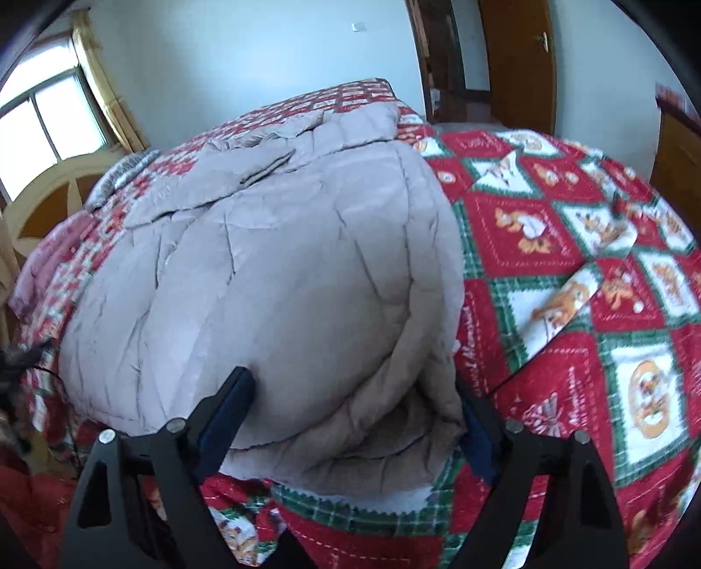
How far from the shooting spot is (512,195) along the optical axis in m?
0.194

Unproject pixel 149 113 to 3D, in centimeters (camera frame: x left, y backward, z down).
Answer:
(174.0, -149.5, -166.4)

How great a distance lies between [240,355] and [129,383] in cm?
13.9

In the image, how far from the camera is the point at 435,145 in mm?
272

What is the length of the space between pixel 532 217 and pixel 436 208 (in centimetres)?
10.8

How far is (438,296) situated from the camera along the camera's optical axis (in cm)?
10.3

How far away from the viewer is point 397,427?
9.0cm

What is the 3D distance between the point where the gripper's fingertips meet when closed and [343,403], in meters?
0.036

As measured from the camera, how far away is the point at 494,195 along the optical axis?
199mm

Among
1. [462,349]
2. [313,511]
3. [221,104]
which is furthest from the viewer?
[221,104]

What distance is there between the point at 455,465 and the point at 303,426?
64mm

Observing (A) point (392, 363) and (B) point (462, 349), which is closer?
(A) point (392, 363)

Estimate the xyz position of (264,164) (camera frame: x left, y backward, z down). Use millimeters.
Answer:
(102, -310, -175)

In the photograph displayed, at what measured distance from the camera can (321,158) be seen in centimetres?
25.8

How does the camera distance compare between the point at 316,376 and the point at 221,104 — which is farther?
the point at 221,104

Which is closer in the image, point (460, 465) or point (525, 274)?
point (460, 465)

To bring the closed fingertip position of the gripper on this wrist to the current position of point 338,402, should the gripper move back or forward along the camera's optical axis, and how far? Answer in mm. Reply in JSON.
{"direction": "back", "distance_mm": 37}

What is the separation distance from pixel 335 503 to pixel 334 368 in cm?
5.8

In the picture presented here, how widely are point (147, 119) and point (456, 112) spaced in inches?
120.10

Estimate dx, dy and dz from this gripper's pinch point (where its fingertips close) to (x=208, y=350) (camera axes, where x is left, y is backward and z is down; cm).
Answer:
(7.8, -0.8, -0.7)

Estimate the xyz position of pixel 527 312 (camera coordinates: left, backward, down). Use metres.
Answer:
(-0.108, -0.130, 0.008)

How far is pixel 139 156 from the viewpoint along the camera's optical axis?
1.204m

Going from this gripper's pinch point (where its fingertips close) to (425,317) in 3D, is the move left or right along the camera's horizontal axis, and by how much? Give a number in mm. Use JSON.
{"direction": "right", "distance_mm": 30}

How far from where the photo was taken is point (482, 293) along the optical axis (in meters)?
0.147

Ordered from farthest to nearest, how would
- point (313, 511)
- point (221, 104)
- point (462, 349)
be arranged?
point (221, 104) → point (462, 349) → point (313, 511)

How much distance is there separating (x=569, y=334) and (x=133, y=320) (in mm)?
321

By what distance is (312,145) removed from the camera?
332 millimetres
